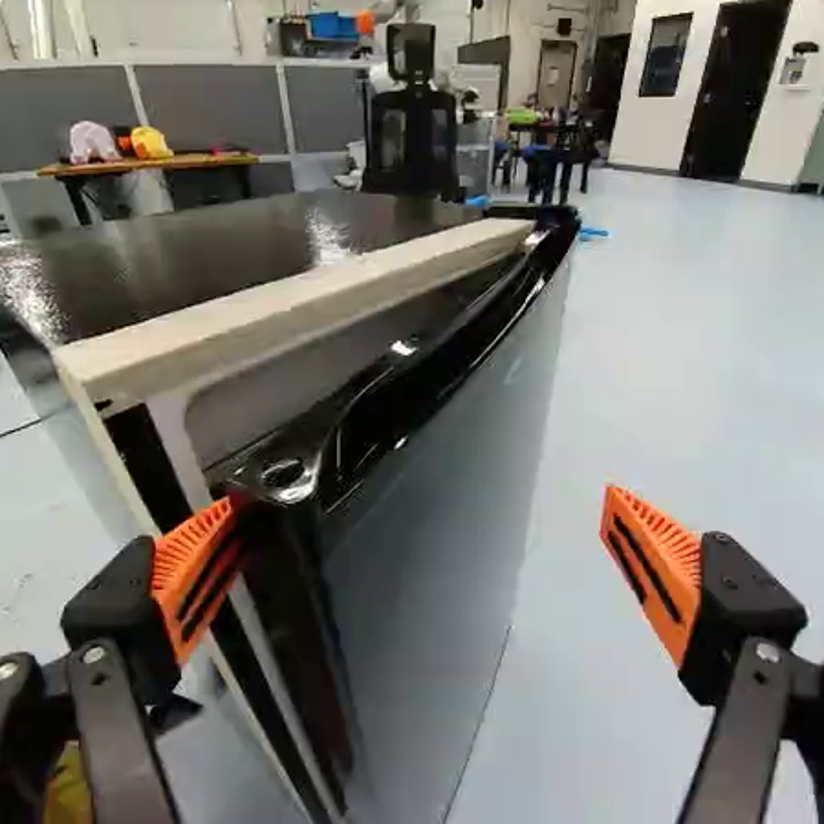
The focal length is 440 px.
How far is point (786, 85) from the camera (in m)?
4.829
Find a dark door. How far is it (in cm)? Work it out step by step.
Pixel: (733, 88)
Edges: (702, 76), (765, 94)
Span in the image = √((765 - 702)² + (94 - 76)²) = 66 px
Physical span ≈ 83.5 cm
Depth = focal length × physical span / span in the image = 440 × 83.5 / 66 = 556.7 cm
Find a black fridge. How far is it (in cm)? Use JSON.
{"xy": [237, 266], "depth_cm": 30.3}
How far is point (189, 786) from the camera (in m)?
0.654
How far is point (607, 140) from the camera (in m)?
7.295
